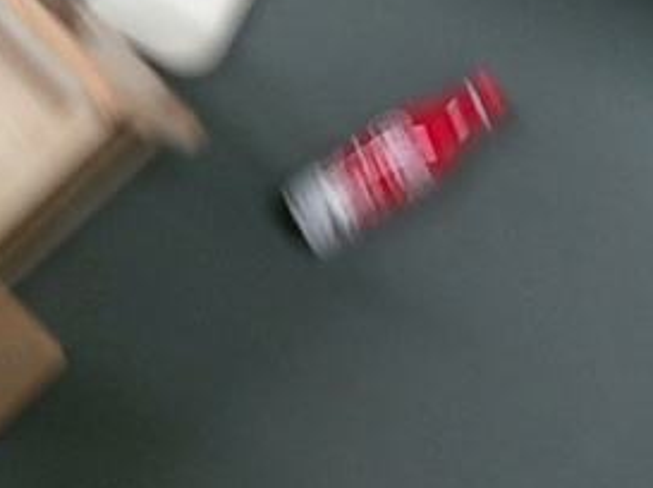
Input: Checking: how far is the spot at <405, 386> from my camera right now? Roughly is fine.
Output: 77 centimeters
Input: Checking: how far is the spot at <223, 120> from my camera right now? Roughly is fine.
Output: 78 centimeters
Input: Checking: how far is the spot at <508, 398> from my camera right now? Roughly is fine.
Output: 76 centimeters
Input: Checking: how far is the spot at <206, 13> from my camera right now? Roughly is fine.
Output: 76 centimeters
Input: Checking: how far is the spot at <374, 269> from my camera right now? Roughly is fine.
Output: 77 centimeters
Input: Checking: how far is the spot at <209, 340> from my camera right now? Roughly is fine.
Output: 79 centimeters
